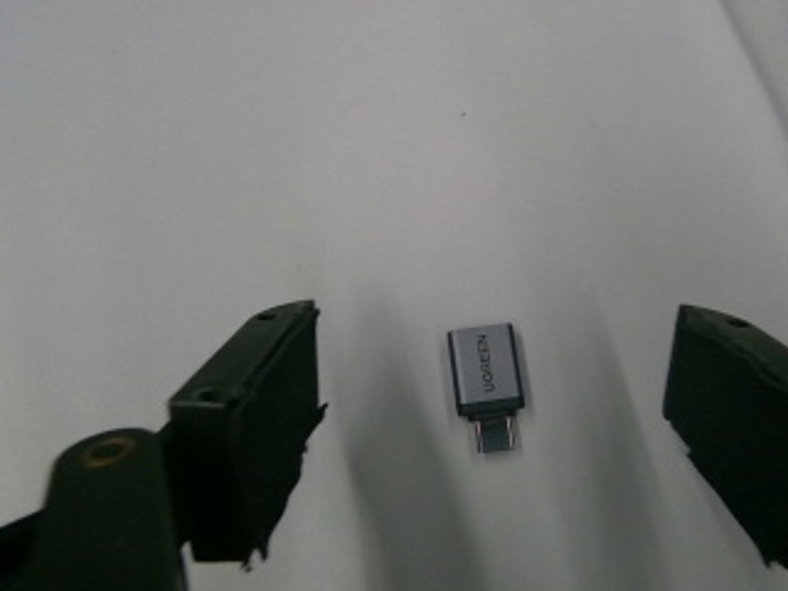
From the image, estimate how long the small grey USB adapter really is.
26 mm
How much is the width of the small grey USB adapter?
13 mm
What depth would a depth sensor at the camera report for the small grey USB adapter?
115 mm
